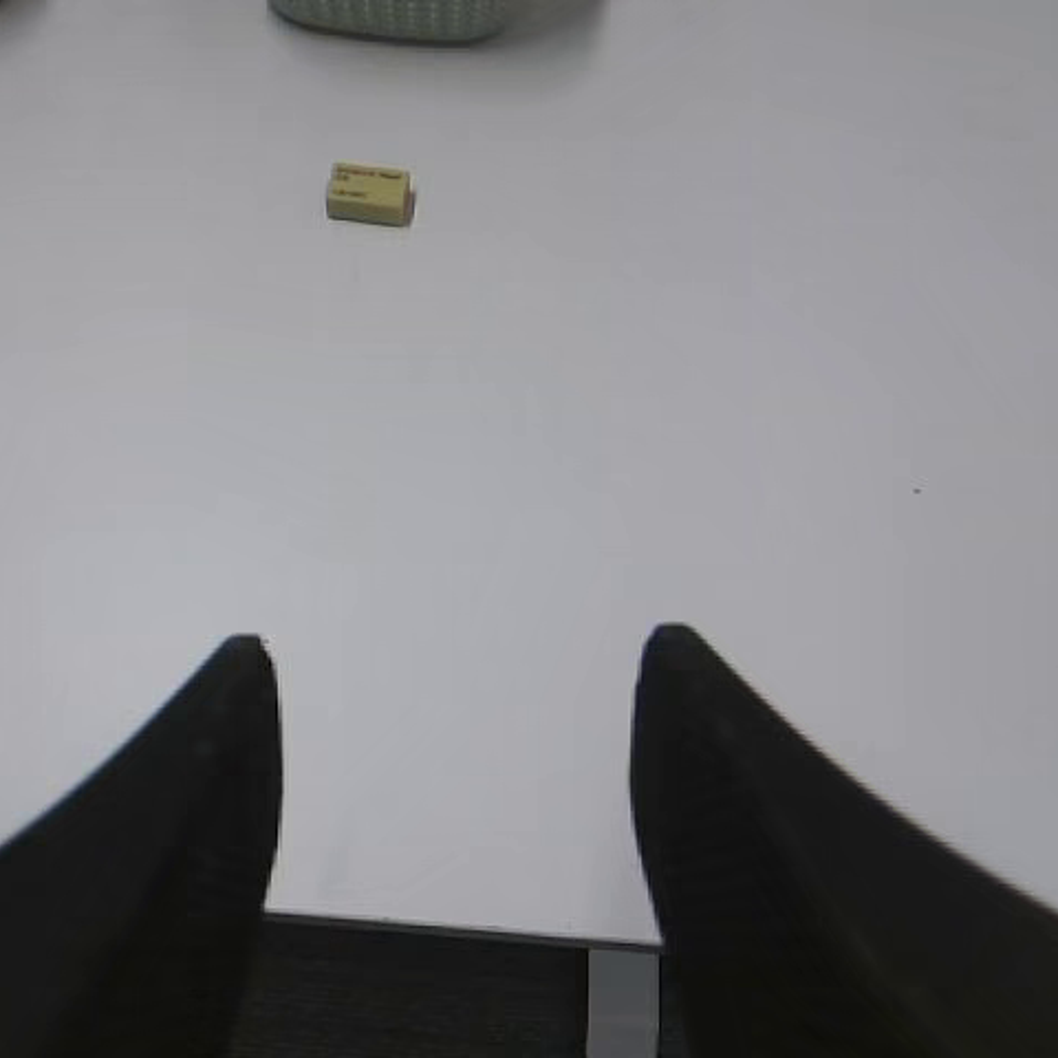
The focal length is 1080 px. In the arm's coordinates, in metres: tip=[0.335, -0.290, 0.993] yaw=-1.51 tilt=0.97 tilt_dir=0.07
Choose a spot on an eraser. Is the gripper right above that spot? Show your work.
Eraser: pixel (364, 192)
Going straight down, the gripper lands at: (461, 972)
Gap right in the picture ≈ -0.035 m
Gap up in the picture ≈ 0.287 m
Picture right, in the arm's axes = (cos(yaw), sin(yaw)) = (cos(-1.51), sin(-1.51)) = (0.061, -0.998)
Picture up, in the arm's axes = (-sin(yaw), cos(yaw)) = (0.998, 0.061)
Move = gap right * picture right + gap up * picture up = -0.035 * (0.061, -0.998) + 0.287 * (0.998, 0.061) = (0.284, 0.052) m
New position = tip + move = (0.335, -0.290) + (0.284, 0.052) = (0.619, -0.238) m
Distance to move = sqrt(0.284^2 + 0.052^2) = 0.289 m
Lined up (within 0.02 m)? 0.289 >= 0.02, so no
